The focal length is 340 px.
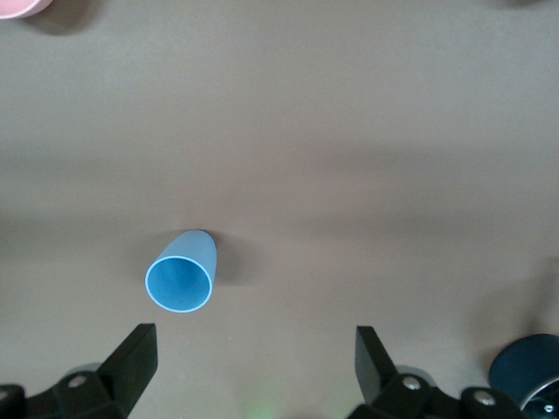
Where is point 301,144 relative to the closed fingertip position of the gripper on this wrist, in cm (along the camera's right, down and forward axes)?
(3.7, -14.8, 28.4)

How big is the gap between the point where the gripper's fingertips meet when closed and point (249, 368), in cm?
47.3

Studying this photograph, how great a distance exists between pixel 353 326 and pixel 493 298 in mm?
231

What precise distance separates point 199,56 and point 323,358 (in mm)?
503

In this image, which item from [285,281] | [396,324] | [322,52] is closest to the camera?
[322,52]

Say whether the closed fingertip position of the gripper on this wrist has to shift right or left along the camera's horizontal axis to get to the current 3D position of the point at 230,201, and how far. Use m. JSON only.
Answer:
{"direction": "left", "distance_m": 0.061}

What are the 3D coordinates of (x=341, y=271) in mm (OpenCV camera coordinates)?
(91, 92, 518)

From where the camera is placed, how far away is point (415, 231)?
497 millimetres

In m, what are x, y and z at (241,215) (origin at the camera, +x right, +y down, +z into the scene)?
(-0.057, 0.006, 0.481)

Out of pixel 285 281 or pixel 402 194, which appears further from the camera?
pixel 285 281

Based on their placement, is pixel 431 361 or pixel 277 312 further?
pixel 431 361

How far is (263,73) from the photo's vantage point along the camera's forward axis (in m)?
0.416

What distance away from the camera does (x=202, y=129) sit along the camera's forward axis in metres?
0.438

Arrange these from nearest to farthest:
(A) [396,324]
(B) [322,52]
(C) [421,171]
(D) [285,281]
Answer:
(B) [322,52]
(C) [421,171]
(D) [285,281]
(A) [396,324]

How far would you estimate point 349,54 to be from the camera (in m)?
0.411

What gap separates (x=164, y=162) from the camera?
17.79 inches

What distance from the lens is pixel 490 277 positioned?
0.529 m

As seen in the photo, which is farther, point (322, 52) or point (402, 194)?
point (402, 194)

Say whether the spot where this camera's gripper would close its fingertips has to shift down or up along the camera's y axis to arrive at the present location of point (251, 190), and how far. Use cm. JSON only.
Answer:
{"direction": "up", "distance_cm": 8.8}

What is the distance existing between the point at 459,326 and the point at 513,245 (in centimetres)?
15.9

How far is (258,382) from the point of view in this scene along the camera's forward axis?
0.595 m

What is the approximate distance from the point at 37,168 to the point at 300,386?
541 mm

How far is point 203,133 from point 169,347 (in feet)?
1.186

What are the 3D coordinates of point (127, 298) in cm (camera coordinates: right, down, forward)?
(-24.0, 13.6, 52.5)

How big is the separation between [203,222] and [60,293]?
0.259 metres

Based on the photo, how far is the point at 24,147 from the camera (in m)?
0.439

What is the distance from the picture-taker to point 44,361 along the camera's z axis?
1.855 feet
